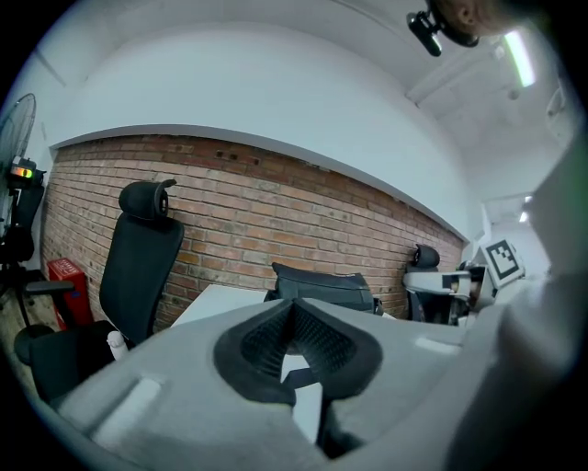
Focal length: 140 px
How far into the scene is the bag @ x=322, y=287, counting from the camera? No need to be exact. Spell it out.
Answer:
Three hundred forty-nine millimetres
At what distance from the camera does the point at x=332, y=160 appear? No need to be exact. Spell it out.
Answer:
Six hundred seven millimetres
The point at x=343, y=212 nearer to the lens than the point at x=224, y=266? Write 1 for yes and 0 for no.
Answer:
0
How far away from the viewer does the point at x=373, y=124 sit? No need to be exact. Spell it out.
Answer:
Six hundred fifty-three millimetres
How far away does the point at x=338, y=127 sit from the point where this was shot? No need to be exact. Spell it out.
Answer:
Five hundred ninety-one millimetres
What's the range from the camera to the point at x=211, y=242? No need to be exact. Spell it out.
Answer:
Five hundred eighty-five millimetres
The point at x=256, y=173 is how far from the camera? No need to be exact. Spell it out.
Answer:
Six hundred forty-four millimetres
